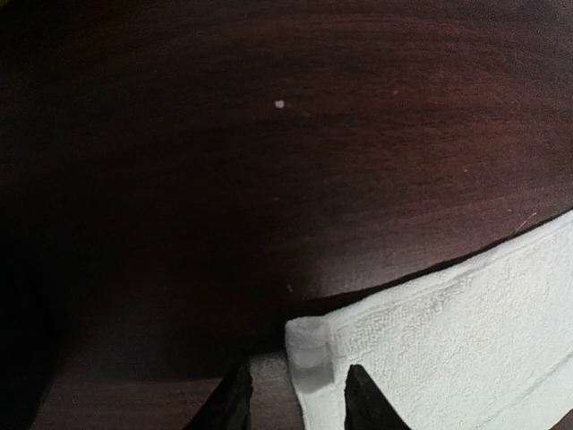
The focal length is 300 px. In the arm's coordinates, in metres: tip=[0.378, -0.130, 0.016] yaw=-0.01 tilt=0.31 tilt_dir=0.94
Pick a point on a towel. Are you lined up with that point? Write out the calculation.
Towel: at (464, 345)
Where the gripper would land: (293, 367)
Offset right in the picture ≈ 0.081 m
Offset up in the picture ≈ -0.006 m, ignoring height (the point only appears above the landing spot because of the viewpoint)
Picture right, in the arm's axes = (cos(yaw), sin(yaw)) = (cos(-0.01), sin(-0.01)) = (1.000, -0.010)
Picture up, in the arm's axes = (-sin(yaw), cos(yaw)) = (0.010, 1.000)
Move = offset right * picture right + offset up * picture up = 0.081 * (1.000, -0.010) + (-0.006) * (0.010, 1.000) = (0.081, -0.007) m
Goal = tip + move = (0.378, -0.130) + (0.081, -0.007) = (0.459, -0.137) m
Distance to move = sqrt(0.081^2 + (-0.007)^2) = 0.081 m
Lined up (within 0.02 m)? 0.081 >= 0.02, so no
